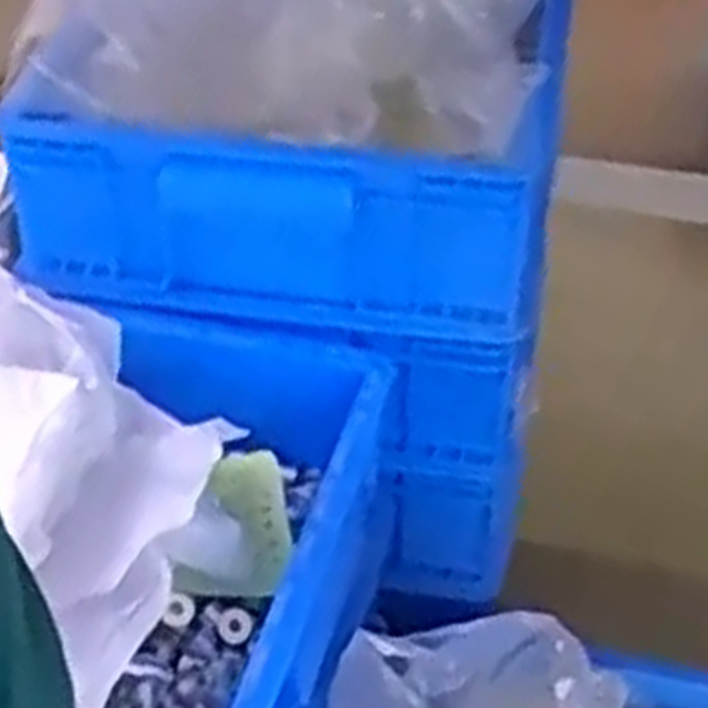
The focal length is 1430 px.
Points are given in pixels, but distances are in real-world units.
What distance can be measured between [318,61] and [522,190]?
18.2cm

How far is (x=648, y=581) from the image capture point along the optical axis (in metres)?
1.07

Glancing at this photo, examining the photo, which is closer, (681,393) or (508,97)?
(508,97)

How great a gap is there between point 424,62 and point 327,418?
213mm

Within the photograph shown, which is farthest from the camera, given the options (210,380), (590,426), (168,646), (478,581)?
(590,426)

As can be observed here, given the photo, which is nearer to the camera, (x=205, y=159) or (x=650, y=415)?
(x=205, y=159)

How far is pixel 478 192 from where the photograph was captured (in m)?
0.74

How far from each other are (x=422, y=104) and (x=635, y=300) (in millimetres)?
478

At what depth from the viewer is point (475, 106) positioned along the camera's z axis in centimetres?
77.8

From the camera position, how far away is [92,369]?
719 millimetres

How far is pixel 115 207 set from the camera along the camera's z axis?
76.3 cm

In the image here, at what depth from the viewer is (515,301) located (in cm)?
78.7

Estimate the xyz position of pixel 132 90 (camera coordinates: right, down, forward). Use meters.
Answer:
(-0.129, -0.154, 0.821)

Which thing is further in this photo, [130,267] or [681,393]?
[681,393]

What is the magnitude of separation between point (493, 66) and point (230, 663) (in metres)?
0.39

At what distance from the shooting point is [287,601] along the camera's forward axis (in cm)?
63.4

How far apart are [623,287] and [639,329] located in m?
0.04

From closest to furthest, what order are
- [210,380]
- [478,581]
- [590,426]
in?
[210,380]
[478,581]
[590,426]

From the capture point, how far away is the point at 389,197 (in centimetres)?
74.3

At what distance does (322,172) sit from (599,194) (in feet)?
2.07

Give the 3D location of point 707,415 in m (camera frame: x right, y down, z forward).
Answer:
(0.304, 0.052, 1.273)

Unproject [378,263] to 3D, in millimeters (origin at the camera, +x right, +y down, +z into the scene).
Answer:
(13, -48, 768)

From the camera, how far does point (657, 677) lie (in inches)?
33.86
